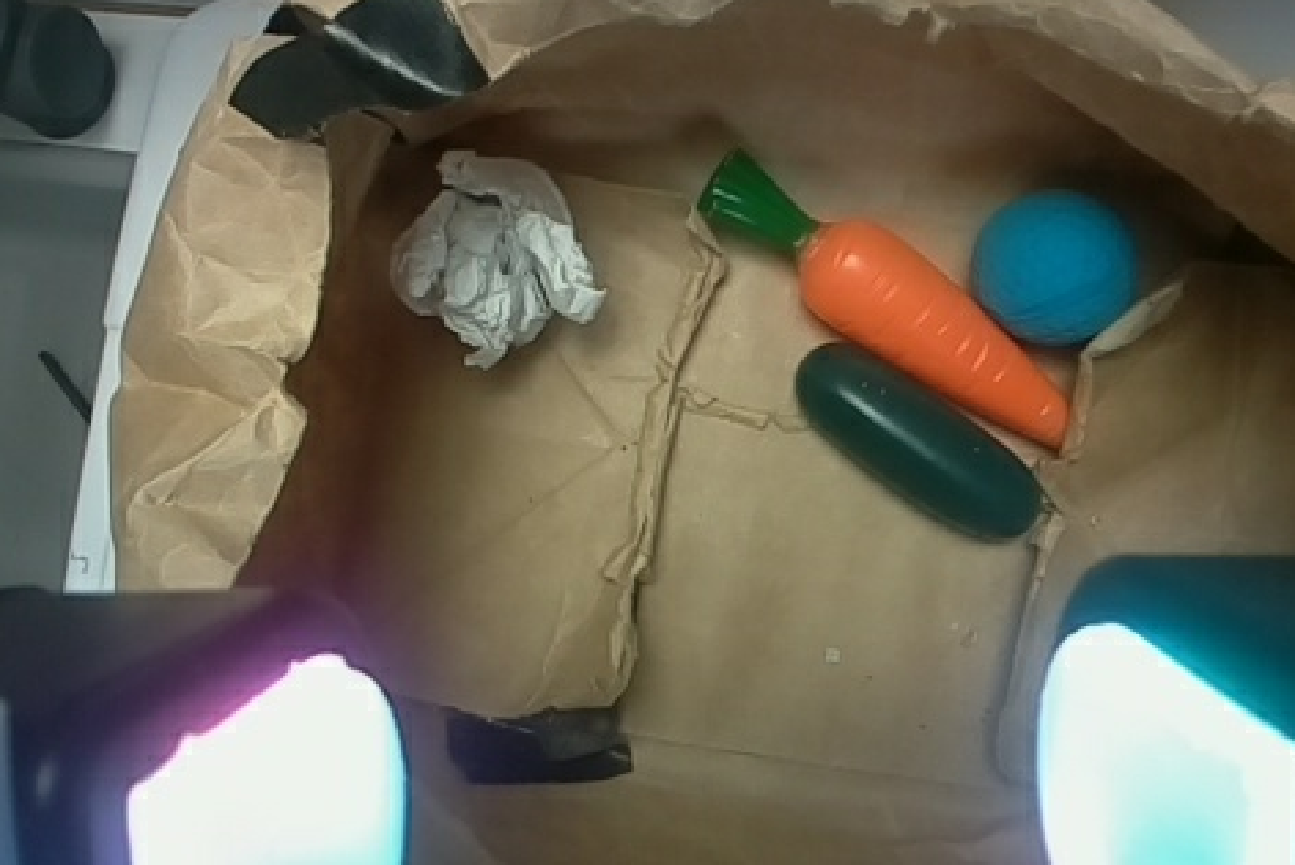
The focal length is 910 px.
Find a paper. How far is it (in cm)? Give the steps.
Location: (489, 262)
Edge pixels: (441, 161), (524, 341)
Span in the image = √((524 - 441)² + (341 - 161)²) = 198 px
Physical span ≈ 4.8 cm
Distance = focal length × physical span / span in the image = 910 × 4.8 / 198 = 22.1 cm
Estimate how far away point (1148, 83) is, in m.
0.159
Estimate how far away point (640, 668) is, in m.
0.244
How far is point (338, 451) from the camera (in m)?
0.249
